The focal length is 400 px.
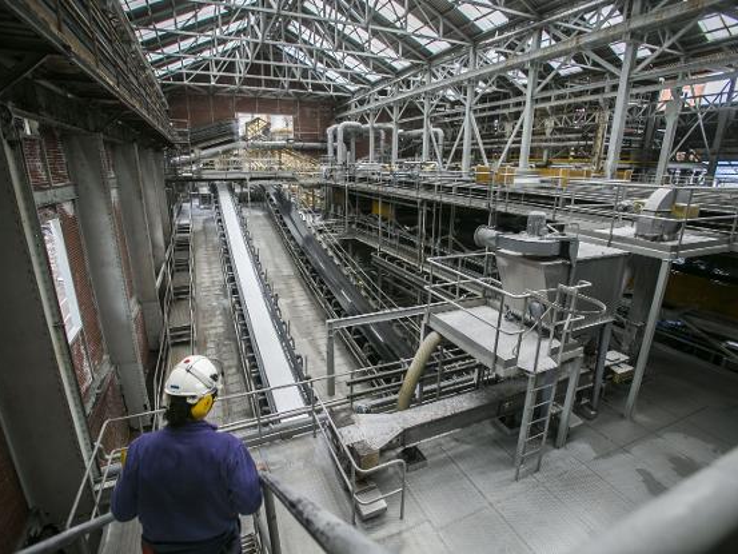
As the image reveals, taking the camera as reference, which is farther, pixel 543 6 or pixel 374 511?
pixel 543 6

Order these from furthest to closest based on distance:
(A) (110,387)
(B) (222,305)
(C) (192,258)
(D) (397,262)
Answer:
(D) (397,262), (C) (192,258), (B) (222,305), (A) (110,387)

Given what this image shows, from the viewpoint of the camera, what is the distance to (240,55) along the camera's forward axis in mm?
28985

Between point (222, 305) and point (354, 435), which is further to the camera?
point (222, 305)

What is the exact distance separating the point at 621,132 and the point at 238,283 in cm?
1204

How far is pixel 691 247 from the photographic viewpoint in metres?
5.46

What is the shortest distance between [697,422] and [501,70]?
13.4 meters

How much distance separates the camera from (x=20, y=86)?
4.72m

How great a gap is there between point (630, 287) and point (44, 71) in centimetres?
1104

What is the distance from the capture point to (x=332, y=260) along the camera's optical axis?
14.2 m

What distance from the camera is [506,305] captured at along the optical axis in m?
5.54

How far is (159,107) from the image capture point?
15178 mm

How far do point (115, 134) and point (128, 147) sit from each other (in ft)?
5.67

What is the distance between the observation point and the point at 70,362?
4708mm

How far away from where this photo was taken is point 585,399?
19.4ft

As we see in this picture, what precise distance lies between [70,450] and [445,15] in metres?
19.3

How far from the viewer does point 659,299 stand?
5.25 metres

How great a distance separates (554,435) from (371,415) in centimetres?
257

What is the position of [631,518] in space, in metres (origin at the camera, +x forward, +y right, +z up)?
(0.60, 0.39, -0.36)

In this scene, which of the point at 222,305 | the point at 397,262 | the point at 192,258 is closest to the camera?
the point at 222,305

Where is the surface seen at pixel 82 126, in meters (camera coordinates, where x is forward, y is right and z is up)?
(6.94, -4.99, 2.62)

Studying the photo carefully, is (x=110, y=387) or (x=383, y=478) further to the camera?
(x=110, y=387)

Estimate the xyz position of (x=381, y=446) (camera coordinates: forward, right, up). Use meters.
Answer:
(4.29, 0.13, -1.81)
